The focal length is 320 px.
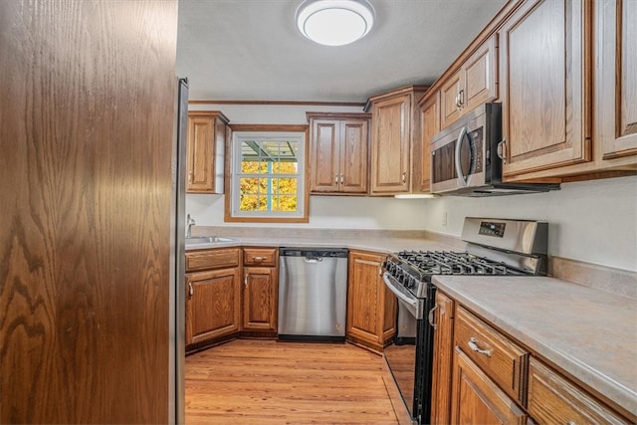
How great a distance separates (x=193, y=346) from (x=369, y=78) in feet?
8.58

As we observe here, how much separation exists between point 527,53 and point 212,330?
2682 mm

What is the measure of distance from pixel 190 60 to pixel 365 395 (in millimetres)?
2671

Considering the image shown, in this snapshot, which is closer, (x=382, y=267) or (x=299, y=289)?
(x=382, y=267)

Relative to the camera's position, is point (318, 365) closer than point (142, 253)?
No

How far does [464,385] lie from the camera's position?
1168 mm

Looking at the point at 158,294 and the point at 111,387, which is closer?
the point at 111,387

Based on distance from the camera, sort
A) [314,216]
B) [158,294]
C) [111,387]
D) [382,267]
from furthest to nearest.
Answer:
[314,216] → [382,267] → [158,294] → [111,387]

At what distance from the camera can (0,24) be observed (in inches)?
14.7

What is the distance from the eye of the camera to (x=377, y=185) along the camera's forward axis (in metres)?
2.88

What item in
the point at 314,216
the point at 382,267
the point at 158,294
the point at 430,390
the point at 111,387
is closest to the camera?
the point at 111,387

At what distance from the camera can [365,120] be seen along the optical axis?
3049 millimetres

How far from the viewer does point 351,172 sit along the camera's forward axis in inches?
120

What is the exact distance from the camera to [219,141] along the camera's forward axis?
10.3 feet

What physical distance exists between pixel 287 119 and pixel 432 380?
8.86 feet

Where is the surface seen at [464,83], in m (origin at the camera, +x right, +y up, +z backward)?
(0.84, 0.75, -1.83)

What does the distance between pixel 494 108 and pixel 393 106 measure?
4.41ft

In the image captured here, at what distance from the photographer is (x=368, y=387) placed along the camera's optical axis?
6.77 feet

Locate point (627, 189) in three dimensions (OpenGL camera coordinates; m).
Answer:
(1.13, 0.08, -1.16)

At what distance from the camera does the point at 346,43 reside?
192cm

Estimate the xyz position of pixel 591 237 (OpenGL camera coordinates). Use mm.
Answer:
(1129, -103, -1309)

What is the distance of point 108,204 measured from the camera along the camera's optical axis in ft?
1.89

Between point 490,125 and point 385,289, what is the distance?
51.4 inches
